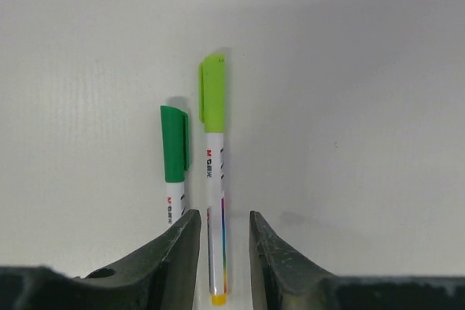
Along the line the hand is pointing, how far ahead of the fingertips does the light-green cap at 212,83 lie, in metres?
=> 0.064 m
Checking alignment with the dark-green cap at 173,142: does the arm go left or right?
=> left
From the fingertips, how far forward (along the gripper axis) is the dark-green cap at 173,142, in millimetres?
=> 40 mm
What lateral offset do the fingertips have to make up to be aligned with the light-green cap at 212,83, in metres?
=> 0.015 m left
